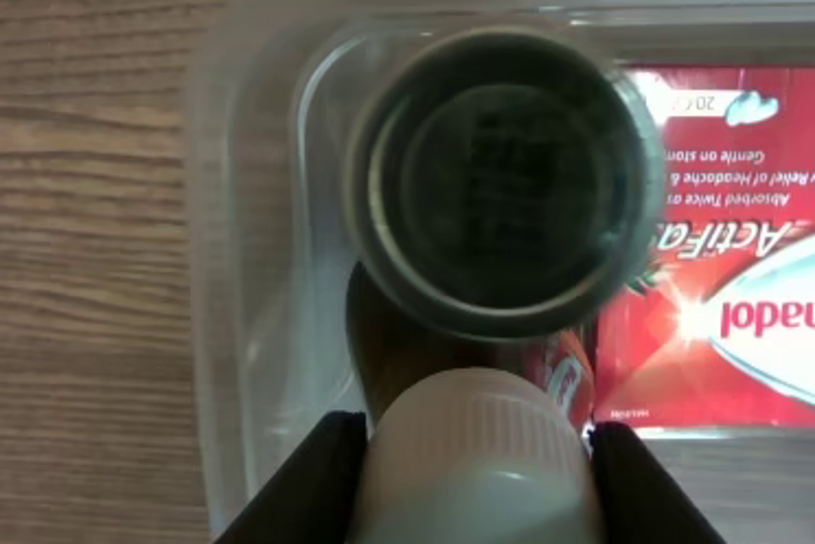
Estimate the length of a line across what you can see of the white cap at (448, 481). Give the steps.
Actual span ≈ 2.6 cm
Opposite edges: (362, 481), (590, 481)
Span in pixels = 590 - 362 = 228 px
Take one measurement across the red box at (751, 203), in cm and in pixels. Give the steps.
Actual span ≈ 8.7 cm
Opposite edges: (732, 427), (764, 69)
Span in pixels = √((764 - 732)² + (427 - 69)²) = 359 px
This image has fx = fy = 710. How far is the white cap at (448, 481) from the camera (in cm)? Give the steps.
Distance = focal length × actual span / span in pixels = 710 × 2.6 / 228 = 8.1 cm
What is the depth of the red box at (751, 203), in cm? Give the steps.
Distance = focal length × actual span / span in pixels = 710 × 8.7 / 359 = 17.2 cm
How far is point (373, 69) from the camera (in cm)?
19.6
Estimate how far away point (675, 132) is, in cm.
16.2
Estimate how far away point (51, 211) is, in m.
0.21
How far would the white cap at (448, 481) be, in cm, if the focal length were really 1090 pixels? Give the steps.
Distance = focal length × actual span / span in pixels = 1090 × 2.6 / 228 = 12.4 cm
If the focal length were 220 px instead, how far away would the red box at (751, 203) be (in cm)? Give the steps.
Distance = focal length × actual span / span in pixels = 220 × 8.7 / 359 = 5.3 cm
